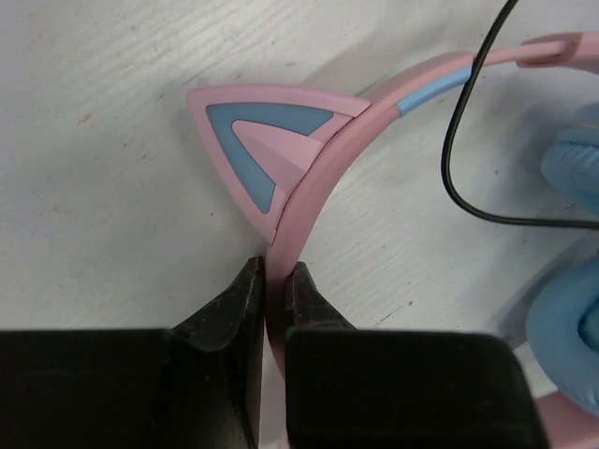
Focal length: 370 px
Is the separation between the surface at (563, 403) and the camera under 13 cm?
no
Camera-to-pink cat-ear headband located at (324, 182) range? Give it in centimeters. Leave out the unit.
11.5
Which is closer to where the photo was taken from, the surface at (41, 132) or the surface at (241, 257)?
surface at (41, 132)
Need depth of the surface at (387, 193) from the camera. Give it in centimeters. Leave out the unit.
15.4
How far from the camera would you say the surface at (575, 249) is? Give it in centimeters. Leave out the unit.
19.0
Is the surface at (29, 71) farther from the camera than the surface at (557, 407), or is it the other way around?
surface at (557, 407)
